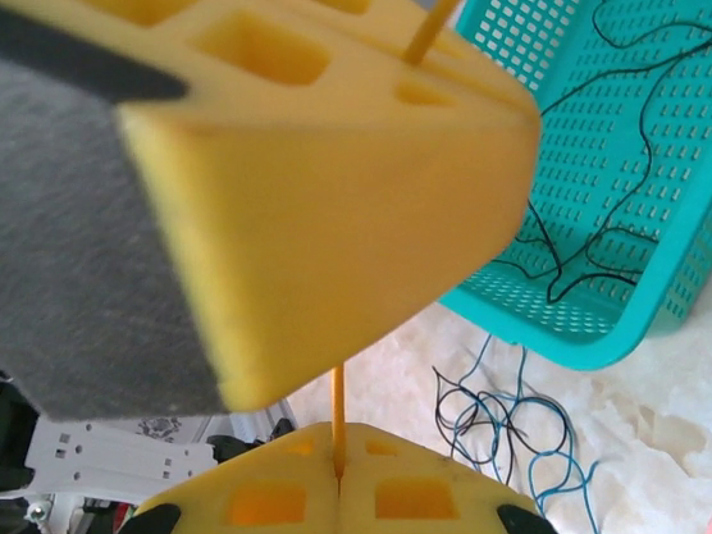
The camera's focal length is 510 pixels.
> From the camera, how far is pixel (599, 405)?
[A] 61.1 cm
[B] 34.8 cm
B
> Along the viewing direction, how far away is pixel (263, 434)?
[A] 135.6 cm
[B] 59.4 cm
[C] 89.8 cm
B
> depth from camera for pixel (291, 462)
[A] 7.5 cm
[B] 3.7 cm
A
> I need the actual distance from pixel (617, 457) to pixel (599, 405), not the on-screen one.
[A] 2.4 cm
[B] 3.4 cm
[C] 1.7 cm
B
> How far does pixel (437, 493) lie from the point of view of this shot?
[A] 12.5 cm
[B] 7.1 cm
B
